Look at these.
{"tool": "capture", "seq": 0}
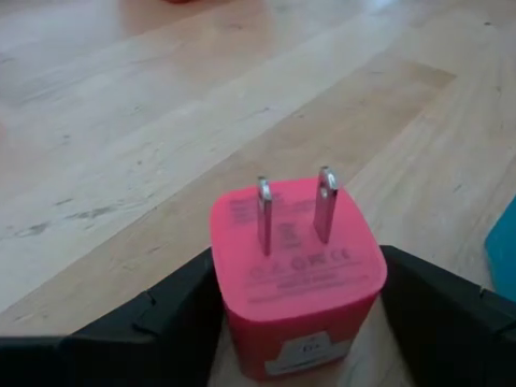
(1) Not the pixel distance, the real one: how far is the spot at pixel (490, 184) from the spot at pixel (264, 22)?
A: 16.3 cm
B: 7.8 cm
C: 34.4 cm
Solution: A: 16.3 cm
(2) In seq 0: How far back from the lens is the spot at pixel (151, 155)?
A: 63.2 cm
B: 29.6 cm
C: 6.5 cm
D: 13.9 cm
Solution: D: 13.9 cm
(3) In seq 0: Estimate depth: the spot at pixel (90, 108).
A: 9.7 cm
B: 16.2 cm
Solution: B: 16.2 cm
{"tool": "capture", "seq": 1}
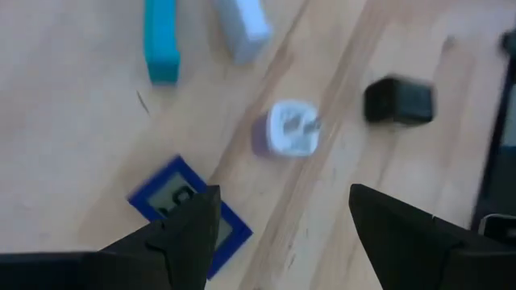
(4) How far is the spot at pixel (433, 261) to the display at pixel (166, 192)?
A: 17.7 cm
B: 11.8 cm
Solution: B: 11.8 cm
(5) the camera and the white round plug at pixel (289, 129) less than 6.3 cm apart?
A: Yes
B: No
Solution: B: No
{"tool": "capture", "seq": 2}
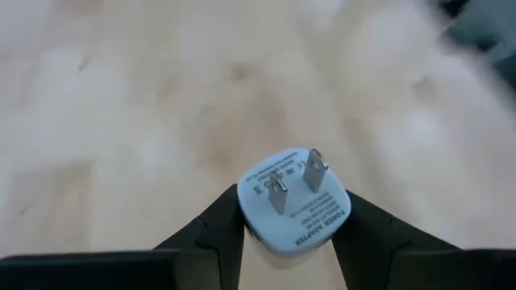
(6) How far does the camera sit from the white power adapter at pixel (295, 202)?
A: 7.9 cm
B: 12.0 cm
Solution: A: 7.9 cm
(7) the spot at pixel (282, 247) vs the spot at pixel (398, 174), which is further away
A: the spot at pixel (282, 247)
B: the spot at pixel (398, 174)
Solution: B: the spot at pixel (398, 174)
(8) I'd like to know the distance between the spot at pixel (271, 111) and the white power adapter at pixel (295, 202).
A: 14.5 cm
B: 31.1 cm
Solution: A: 14.5 cm
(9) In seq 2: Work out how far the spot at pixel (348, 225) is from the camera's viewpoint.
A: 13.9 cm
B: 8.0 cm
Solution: B: 8.0 cm
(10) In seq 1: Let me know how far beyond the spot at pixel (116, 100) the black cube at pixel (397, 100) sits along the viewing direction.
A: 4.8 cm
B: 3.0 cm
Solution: B: 3.0 cm
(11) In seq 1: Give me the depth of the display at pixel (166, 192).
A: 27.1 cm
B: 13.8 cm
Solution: B: 13.8 cm
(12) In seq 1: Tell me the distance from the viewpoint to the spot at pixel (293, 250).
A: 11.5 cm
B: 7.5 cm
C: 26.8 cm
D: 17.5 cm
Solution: D: 17.5 cm
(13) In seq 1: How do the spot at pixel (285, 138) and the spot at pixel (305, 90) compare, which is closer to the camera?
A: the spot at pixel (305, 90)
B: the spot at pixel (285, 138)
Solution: B: the spot at pixel (285, 138)
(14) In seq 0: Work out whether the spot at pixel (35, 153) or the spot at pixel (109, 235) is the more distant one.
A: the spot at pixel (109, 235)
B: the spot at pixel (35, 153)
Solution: B: the spot at pixel (35, 153)
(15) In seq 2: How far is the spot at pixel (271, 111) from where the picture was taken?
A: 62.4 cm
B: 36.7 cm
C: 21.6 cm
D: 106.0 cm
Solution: C: 21.6 cm
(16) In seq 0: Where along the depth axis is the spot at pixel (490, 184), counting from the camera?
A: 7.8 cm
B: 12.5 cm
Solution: B: 12.5 cm
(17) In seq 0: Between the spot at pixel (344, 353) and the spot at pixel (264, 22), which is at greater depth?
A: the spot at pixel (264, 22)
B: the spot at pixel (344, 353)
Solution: A: the spot at pixel (264, 22)
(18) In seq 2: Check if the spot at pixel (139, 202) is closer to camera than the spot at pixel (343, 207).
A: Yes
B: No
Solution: B: No
